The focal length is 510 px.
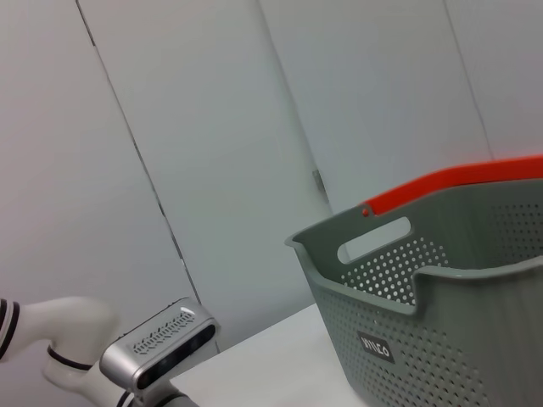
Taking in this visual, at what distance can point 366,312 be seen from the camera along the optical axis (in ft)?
1.518

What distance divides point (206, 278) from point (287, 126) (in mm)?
323

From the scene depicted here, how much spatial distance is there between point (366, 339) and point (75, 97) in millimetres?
657

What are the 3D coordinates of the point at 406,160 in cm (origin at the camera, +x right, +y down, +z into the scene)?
(19.1, -6.6, 75.7)

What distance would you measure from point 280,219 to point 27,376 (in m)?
0.513

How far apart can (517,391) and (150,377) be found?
0.263m

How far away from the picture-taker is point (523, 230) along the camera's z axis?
1.918 feet

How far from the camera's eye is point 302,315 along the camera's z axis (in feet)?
3.046

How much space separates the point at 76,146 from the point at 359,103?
0.481 meters

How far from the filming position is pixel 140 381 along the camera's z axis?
0.399 m

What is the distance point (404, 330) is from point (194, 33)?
705 mm

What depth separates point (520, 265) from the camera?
0.292 m

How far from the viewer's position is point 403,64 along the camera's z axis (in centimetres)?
69.5

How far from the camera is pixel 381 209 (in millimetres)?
659

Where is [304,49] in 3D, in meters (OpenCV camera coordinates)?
(0.047, -0.266, 0.878)

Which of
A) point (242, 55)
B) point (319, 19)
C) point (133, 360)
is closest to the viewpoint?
point (133, 360)

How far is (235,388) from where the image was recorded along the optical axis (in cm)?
73.8

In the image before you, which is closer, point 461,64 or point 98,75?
point 461,64

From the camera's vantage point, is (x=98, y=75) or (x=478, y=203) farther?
(x=98, y=75)

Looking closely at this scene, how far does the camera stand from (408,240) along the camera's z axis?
67.0cm

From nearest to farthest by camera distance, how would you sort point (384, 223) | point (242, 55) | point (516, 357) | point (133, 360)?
point (516, 357), point (133, 360), point (384, 223), point (242, 55)

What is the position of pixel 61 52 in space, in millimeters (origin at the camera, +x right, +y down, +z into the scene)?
(-363, -258, 875)

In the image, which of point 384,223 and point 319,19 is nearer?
point 384,223
